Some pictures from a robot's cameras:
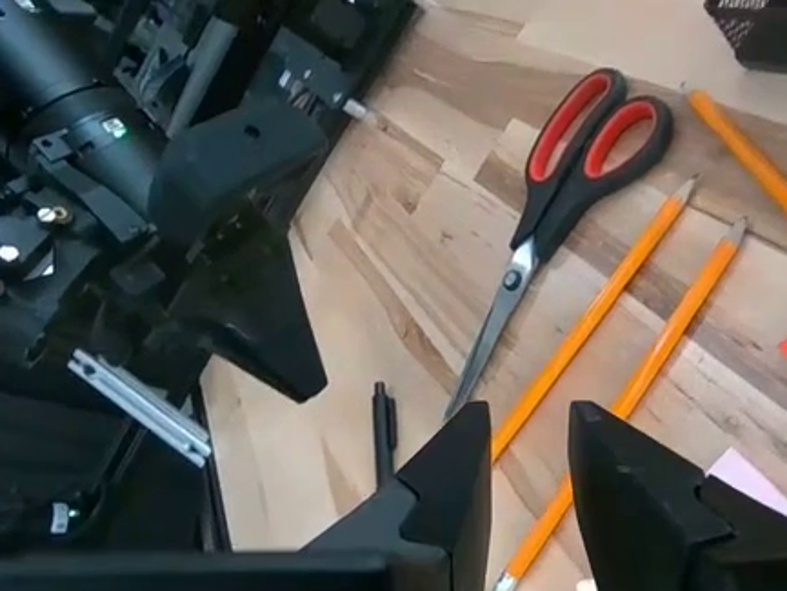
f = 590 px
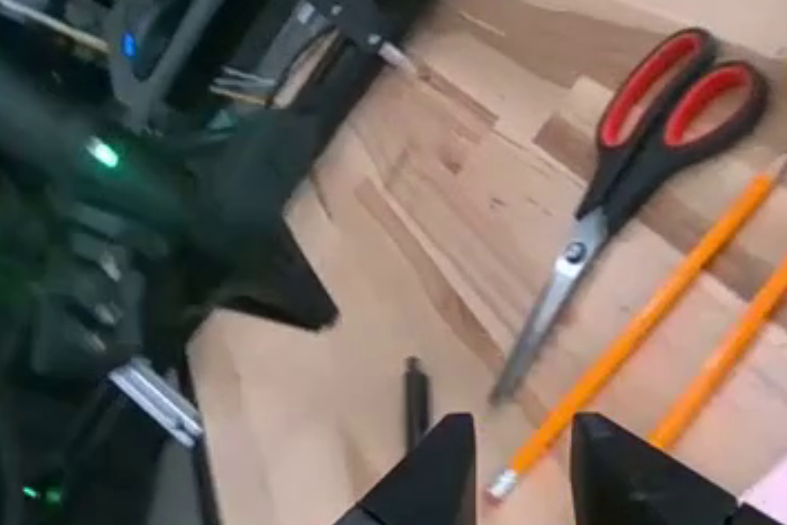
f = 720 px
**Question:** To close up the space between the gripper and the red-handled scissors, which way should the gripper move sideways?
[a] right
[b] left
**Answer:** a

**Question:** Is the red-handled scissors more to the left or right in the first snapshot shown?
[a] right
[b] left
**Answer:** a

